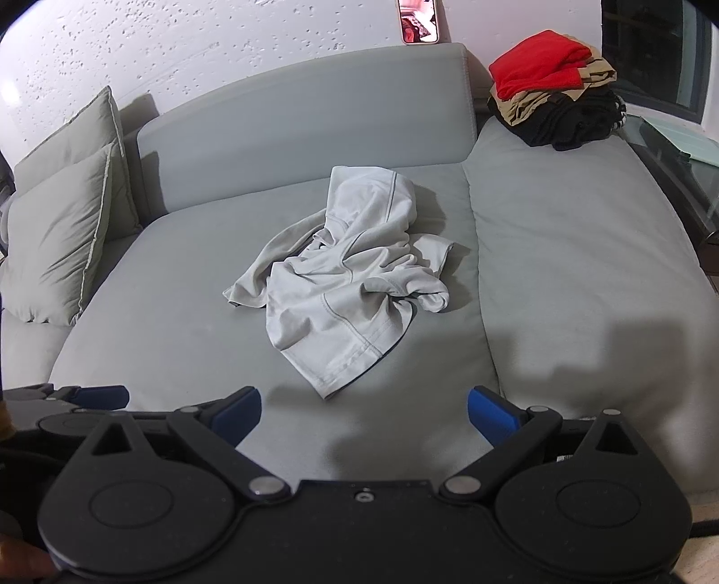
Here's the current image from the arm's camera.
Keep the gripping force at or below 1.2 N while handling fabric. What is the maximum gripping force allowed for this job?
1.2 N
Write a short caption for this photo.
Robot gripper facing a crumpled garment on a sofa
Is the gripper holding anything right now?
No, its blue-tipped jaws are open and empty.
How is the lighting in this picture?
The scene is brightly lit, with visible shadows on the sofa.
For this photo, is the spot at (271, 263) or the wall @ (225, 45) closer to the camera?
spot at (271, 263)
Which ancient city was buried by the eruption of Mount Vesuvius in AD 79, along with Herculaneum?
Pompeii
